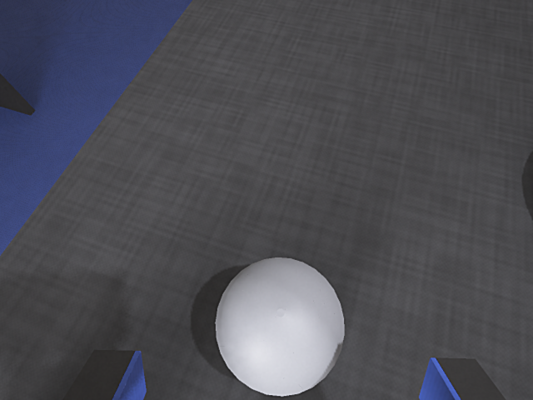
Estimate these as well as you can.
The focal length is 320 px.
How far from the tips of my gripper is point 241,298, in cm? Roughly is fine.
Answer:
5
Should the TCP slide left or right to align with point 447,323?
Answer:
right
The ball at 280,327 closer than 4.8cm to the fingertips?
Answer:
Yes
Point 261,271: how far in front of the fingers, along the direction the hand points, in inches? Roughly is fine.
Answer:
2
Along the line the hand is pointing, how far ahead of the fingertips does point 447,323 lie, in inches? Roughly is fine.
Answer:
3
